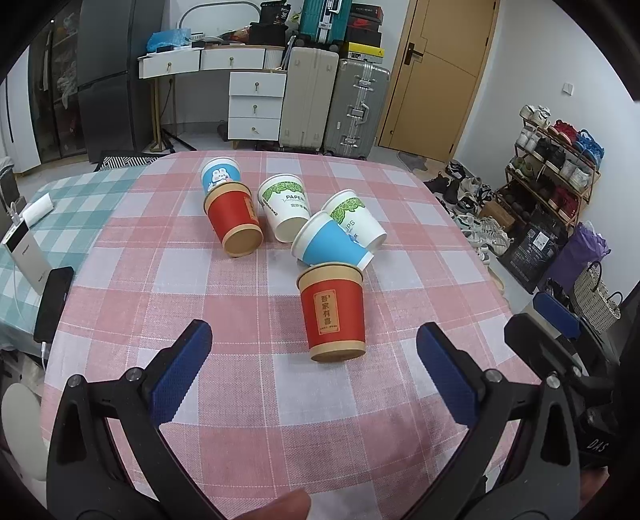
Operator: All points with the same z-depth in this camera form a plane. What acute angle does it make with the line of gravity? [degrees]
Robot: 46
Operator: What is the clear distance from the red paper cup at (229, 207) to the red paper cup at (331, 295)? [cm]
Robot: 8.6
